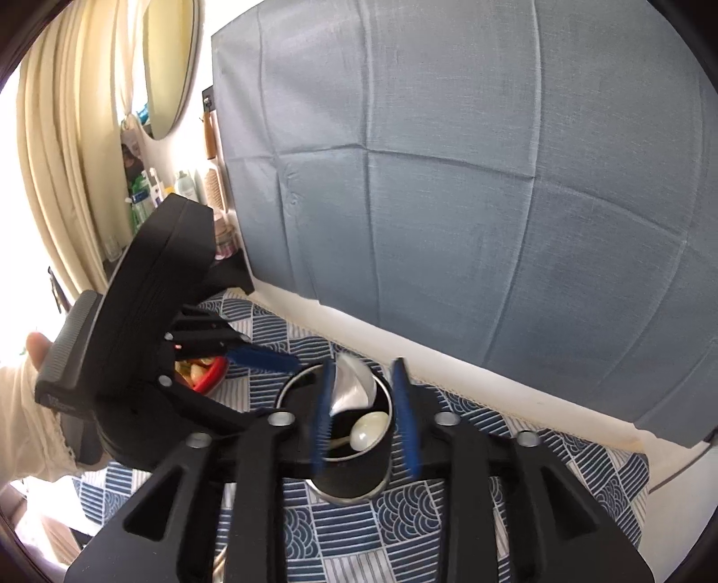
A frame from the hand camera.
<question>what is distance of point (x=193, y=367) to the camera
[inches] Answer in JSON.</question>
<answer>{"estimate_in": 13.8}</answer>
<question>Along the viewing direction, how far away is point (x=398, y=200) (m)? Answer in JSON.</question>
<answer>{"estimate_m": 0.336}</answer>
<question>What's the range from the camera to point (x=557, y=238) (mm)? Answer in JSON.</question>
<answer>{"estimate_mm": 239}</answer>
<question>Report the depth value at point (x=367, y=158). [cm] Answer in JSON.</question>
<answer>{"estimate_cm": 32.6}</answer>
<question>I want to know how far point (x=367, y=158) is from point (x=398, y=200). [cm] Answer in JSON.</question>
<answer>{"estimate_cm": 6.8}</answer>
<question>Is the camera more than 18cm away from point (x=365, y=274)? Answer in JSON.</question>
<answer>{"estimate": true}</answer>
